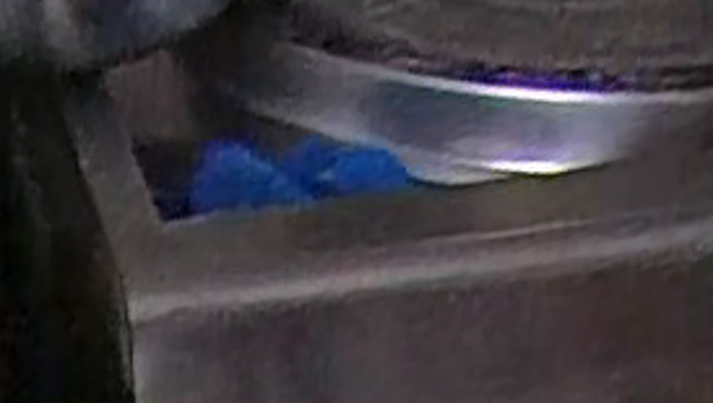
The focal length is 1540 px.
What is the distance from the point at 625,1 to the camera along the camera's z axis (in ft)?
3.91

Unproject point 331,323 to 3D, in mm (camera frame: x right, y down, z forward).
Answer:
(-13, 63, 797)

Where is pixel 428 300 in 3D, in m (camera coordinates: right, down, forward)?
(0.037, 0.052, 0.812)

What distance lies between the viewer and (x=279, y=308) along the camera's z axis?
782 mm

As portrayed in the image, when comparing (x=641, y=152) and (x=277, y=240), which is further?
(x=641, y=152)

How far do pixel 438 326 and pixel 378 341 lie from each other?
3.3 centimetres

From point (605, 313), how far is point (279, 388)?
0.18 metres

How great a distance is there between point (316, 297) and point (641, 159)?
0.847 ft

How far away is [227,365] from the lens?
0.79 m

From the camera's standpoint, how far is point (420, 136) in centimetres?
102.2

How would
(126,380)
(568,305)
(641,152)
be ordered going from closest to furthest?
(126,380) → (568,305) → (641,152)

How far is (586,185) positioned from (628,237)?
0.243 feet

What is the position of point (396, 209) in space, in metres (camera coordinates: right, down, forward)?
(0.022, 0.004, 0.868)

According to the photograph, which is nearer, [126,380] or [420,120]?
[126,380]

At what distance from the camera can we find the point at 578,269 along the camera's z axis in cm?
83.7

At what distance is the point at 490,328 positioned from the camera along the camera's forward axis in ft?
2.75

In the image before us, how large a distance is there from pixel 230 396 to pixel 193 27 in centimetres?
34.2

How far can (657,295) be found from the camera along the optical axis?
85.9 centimetres

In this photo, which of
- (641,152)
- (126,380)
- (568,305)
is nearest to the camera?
(126,380)

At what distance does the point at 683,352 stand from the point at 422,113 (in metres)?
0.25

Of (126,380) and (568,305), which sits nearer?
(126,380)

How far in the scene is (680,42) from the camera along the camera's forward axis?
1.20 m

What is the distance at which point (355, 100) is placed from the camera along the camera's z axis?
103.7 cm
